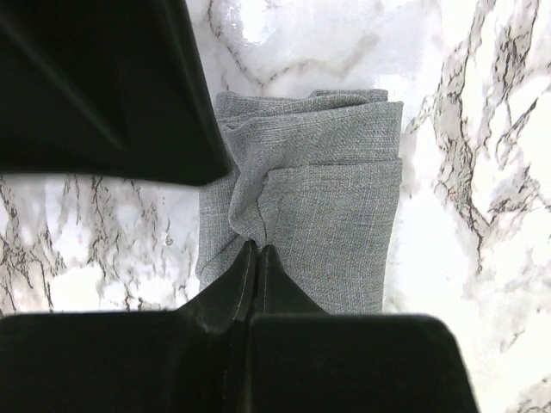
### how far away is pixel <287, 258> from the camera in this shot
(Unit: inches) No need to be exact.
About 6 inches from the camera.

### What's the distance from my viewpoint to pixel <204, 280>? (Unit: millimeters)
It's roughly 162 millimeters from the lens.

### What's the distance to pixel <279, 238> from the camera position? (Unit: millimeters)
About 152 millimeters.

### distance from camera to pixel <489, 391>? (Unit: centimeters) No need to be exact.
17 centimeters or so.

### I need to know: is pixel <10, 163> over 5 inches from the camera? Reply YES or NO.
NO

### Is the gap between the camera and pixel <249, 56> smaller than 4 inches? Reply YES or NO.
NO

